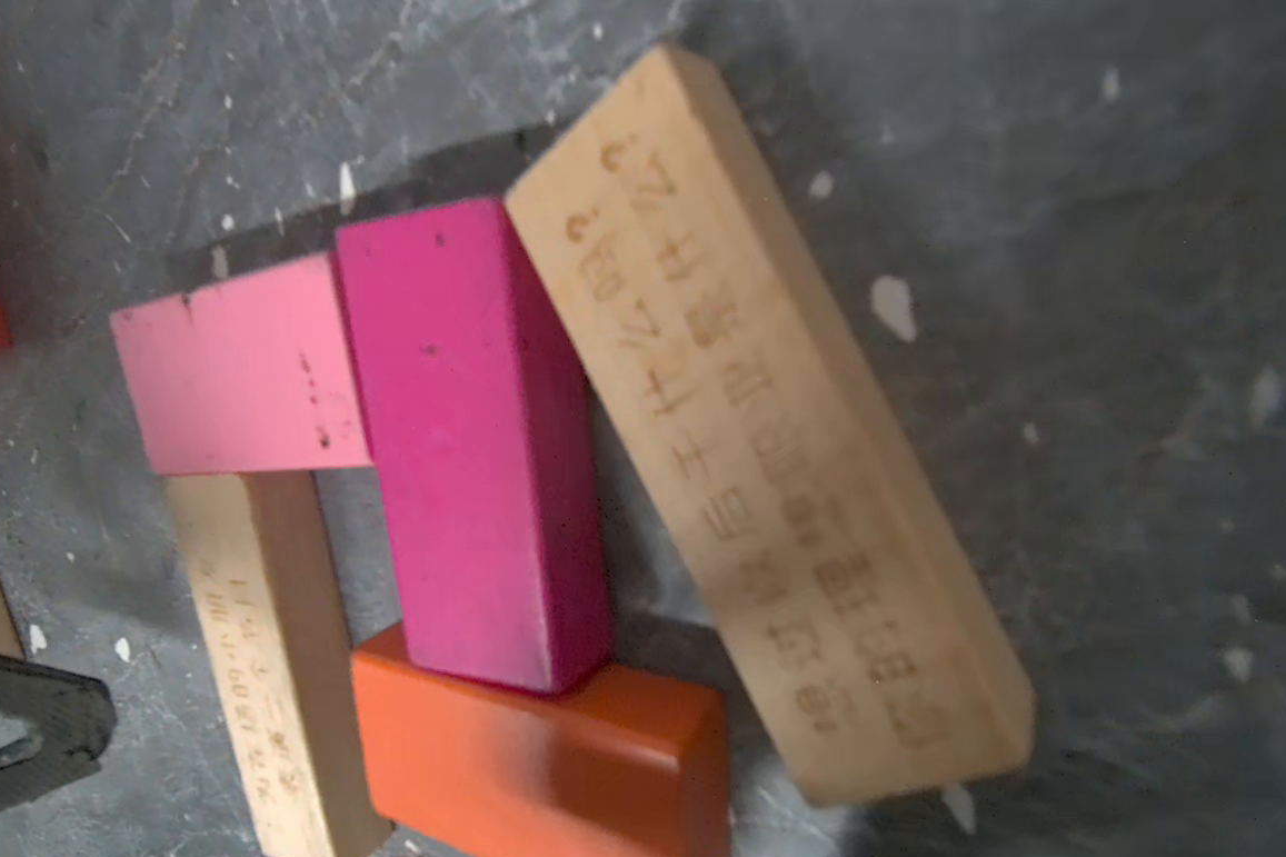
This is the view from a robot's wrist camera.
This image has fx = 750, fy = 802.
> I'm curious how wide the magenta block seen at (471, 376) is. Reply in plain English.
From the image, the width of the magenta block seen at (471, 376) is estimated at 3.1 centimeters.
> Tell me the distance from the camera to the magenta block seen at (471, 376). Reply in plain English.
From where the picture was taken, the magenta block seen at (471, 376) is about 9.5 centimeters away.
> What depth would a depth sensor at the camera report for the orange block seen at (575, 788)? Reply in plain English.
Measured from the camera, the orange block seen at (575, 788) is 10.2 centimeters away.
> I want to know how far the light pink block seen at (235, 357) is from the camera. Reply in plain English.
Measured from the camera, the light pink block seen at (235, 357) is 11.8 centimeters away.
